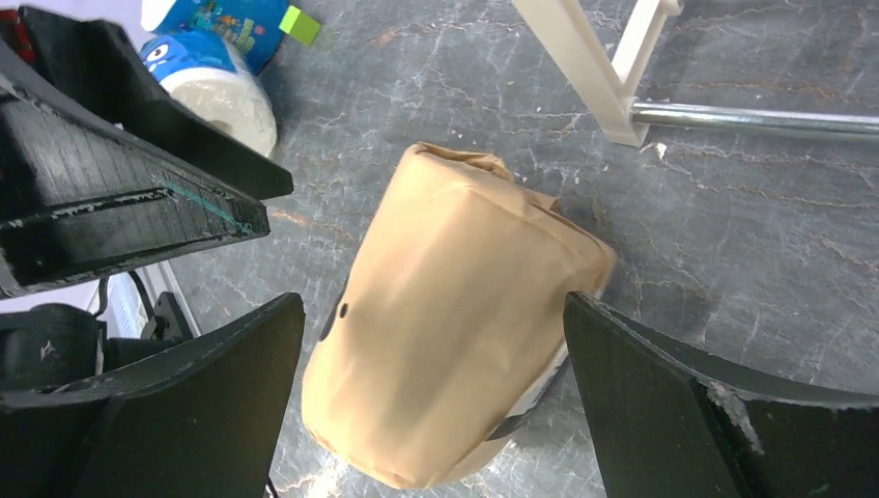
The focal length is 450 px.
A puck slides from the small green cube at (x=301, y=26) horizontally toward the right border of the image. Will it go over the image's central vertical line?
Options: yes | no
yes
To make 'the tan roll is ___ the camera than the small green cube at (x=301, y=26)' true, which would you put in the blank, closer to or farther from?
Options: closer to | farther from
closer to
Cutting the print down the middle and keeping only the left piece, would you still have most of the small green cube at (x=301, y=26)?
Options: yes | no
yes
Suppose one were moved onto the camera's line of sight to the other, both keeping their distances. Which of the small green cube at (x=301, y=26) or the tan roll would be blocked?
Options: the tan roll | the small green cube
the small green cube
